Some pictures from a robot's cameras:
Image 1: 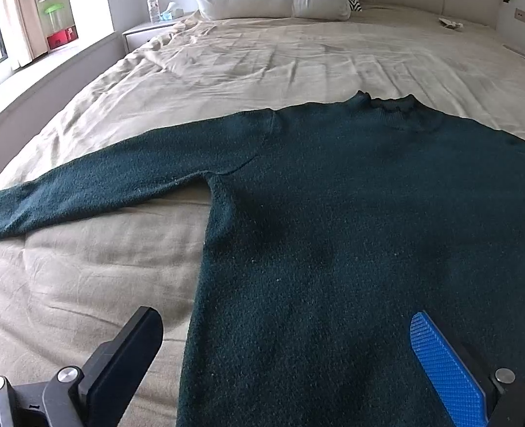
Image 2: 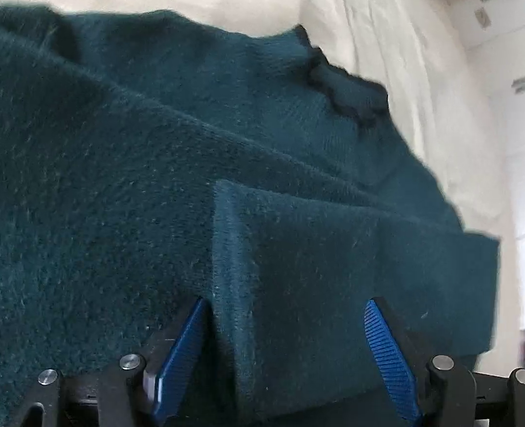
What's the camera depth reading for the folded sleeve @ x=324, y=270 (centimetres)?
13.7

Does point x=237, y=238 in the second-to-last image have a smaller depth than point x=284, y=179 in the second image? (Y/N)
N

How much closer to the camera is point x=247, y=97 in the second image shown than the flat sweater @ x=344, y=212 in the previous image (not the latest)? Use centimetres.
15.4

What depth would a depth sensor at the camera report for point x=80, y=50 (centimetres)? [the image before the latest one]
132.4

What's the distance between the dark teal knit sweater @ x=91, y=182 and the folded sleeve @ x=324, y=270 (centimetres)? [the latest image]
10.6

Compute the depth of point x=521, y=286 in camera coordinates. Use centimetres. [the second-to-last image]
21.0

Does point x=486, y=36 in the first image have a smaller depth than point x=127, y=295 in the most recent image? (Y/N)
N

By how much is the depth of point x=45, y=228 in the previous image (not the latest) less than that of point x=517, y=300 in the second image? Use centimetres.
28.0

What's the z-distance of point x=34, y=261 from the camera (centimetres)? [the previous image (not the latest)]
29.1

